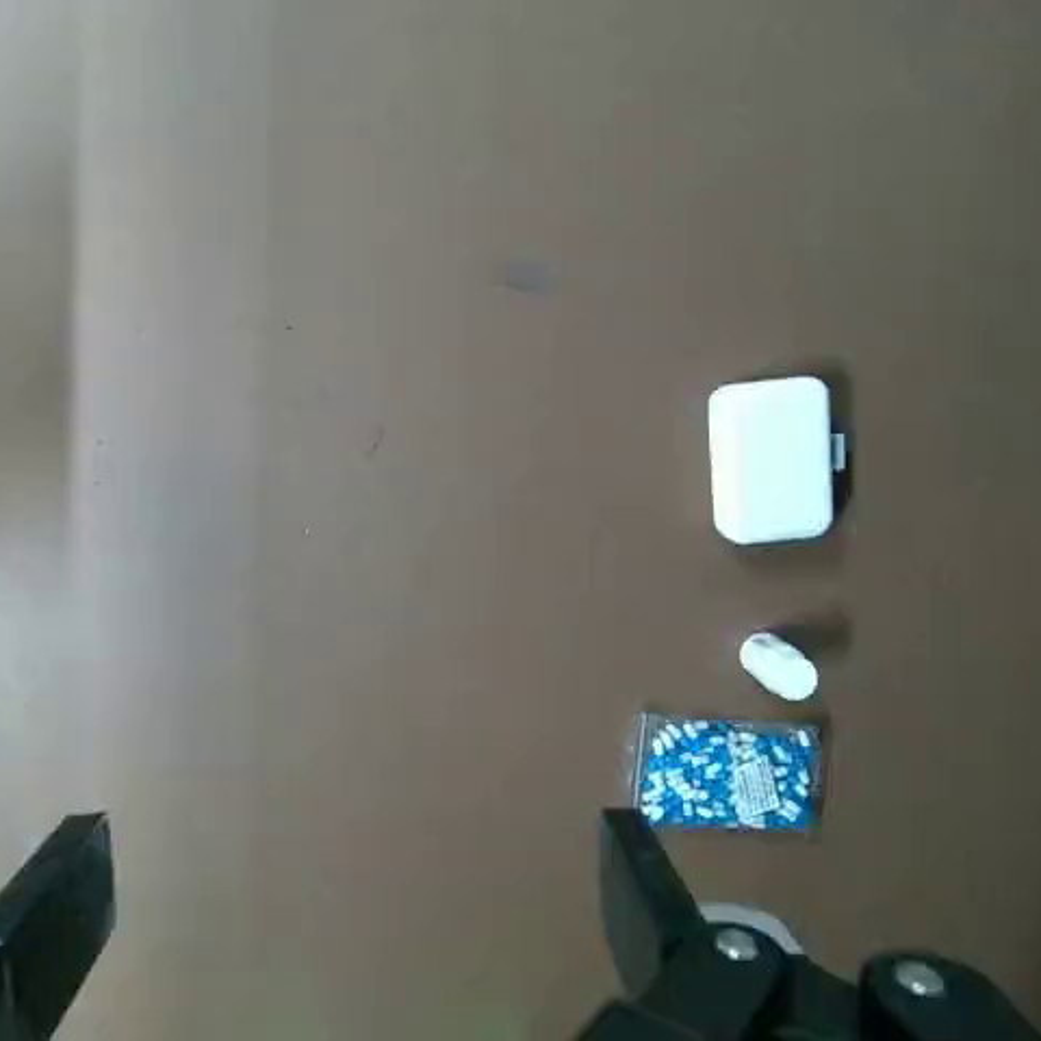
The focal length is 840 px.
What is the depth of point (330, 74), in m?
0.55
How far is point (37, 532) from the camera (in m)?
0.59
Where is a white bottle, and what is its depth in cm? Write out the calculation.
Pixel: (768, 660)
Edge pixels: (745, 640), (811, 692)
Size in the image = √((811 - 745)² + (692 - 640)²) = 84 px
Actual size ≈ 5.9 cm
Depth = focal length · actual size / size in the image = 840 · 5.9 / 84 = 59.0 cm
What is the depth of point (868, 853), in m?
0.63
